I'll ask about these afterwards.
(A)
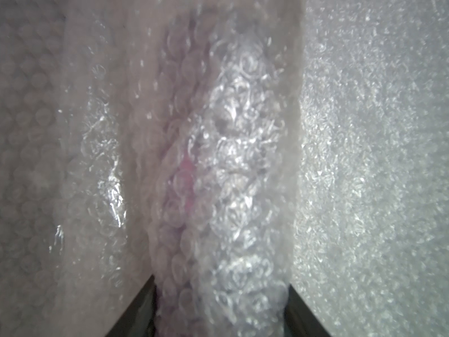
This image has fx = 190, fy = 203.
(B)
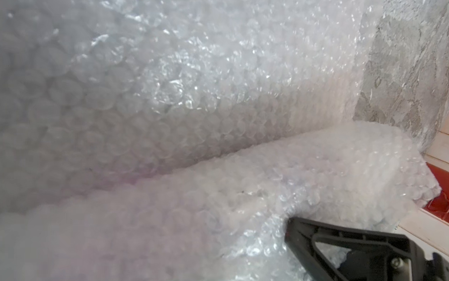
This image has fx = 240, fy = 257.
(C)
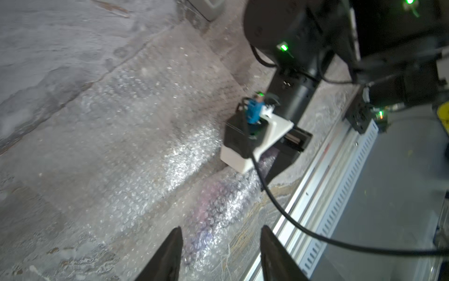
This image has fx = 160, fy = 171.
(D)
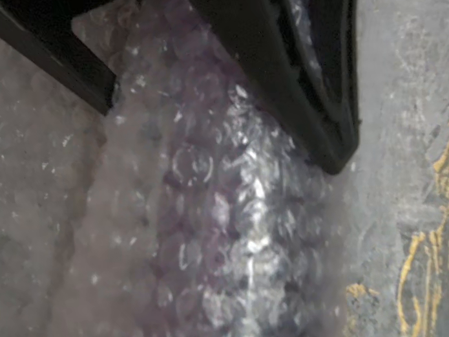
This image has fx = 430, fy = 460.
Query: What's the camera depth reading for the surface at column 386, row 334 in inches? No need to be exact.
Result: 6 inches
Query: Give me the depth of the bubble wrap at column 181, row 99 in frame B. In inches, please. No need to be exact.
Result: 5 inches
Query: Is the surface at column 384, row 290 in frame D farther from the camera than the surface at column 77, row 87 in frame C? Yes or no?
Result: No
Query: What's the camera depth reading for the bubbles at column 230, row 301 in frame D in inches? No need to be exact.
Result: 4 inches
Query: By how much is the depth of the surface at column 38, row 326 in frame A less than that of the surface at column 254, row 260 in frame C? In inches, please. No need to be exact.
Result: 7 inches
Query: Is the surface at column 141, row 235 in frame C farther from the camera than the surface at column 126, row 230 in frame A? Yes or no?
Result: Yes
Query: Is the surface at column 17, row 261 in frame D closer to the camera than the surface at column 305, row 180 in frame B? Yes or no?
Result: No
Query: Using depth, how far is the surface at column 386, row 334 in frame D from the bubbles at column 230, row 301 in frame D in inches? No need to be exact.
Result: 3 inches
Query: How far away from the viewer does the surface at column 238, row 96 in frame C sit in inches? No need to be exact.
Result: 11 inches
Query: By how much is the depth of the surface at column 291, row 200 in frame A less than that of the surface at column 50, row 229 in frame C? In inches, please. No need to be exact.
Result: 2 inches
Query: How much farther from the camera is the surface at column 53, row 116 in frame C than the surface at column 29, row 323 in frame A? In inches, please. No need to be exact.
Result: 4 inches
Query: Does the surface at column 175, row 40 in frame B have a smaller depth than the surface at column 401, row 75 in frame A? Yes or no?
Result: Yes
